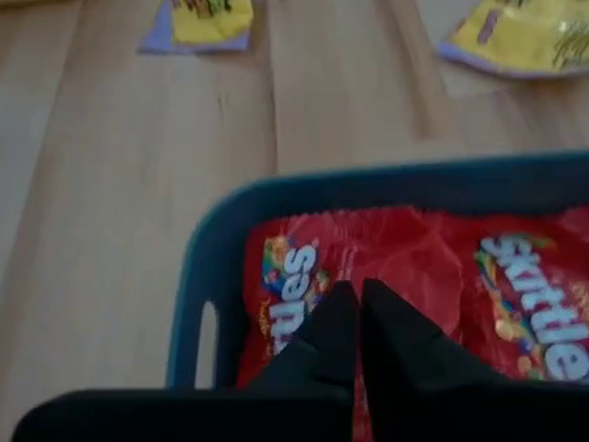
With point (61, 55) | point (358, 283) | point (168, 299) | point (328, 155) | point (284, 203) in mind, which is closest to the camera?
point (358, 283)

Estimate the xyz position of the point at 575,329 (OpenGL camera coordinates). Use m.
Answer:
(0.076, -0.029, -0.113)

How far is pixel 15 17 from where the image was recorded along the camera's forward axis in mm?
321

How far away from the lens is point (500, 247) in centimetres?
13.3

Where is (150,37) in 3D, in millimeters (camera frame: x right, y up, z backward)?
(-94, 120, -283)

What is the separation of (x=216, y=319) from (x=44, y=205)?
14.7 centimetres

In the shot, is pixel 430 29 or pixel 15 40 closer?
pixel 430 29

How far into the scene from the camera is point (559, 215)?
5.62 inches

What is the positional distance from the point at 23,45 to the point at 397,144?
0.889ft

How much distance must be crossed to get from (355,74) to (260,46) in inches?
2.55

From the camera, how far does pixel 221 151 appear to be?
0.228 meters

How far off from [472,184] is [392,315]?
0.075 m

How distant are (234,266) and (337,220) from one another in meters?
0.038

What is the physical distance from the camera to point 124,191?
0.225 m

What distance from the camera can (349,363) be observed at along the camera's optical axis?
0.212 feet

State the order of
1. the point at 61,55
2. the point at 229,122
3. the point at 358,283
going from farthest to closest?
the point at 61,55 → the point at 229,122 → the point at 358,283

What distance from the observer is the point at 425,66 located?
23.6 cm

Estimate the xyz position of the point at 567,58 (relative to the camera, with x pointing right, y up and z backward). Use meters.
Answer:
(0.138, 0.082, -0.213)

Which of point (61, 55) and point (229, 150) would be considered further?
point (61, 55)

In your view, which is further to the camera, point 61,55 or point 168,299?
point 61,55

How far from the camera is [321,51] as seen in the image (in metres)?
0.254

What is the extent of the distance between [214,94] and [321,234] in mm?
145

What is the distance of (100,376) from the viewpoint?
0.178m
